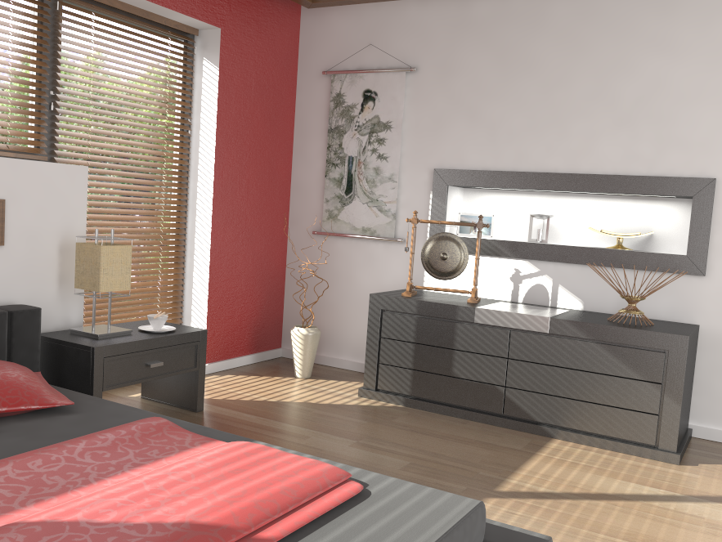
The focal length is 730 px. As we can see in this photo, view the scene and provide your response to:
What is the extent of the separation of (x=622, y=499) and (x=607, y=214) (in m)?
1.92

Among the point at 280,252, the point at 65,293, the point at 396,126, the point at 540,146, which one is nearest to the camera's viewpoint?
the point at 65,293

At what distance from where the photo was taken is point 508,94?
14.1 ft

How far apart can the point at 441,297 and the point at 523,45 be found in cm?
155

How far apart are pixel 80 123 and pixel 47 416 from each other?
72.6 inches

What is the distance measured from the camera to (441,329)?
3959 millimetres

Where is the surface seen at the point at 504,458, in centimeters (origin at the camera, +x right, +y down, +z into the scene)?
(65, 85, 330)

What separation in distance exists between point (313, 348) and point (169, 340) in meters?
1.25

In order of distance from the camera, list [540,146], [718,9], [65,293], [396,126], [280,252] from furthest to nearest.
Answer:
[280,252], [396,126], [540,146], [718,9], [65,293]

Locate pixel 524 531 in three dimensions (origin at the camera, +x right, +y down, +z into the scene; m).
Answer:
(0.47, 0.75, 2.08)

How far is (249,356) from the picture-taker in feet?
16.0

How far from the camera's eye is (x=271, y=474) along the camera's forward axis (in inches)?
76.1

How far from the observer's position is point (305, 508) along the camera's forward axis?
1804 millimetres

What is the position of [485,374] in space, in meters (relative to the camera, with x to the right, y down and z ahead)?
(0.66, 0.55, 3.84)

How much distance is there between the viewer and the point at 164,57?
4207 mm

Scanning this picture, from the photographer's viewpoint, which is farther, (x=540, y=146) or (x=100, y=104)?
(x=540, y=146)

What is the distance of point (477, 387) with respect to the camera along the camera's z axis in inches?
152

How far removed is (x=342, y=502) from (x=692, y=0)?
10.8 ft

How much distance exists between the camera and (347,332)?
16.1 ft

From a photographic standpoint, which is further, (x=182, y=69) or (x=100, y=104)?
(x=182, y=69)

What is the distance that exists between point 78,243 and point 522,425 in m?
2.35

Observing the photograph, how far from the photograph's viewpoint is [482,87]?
14.4 feet
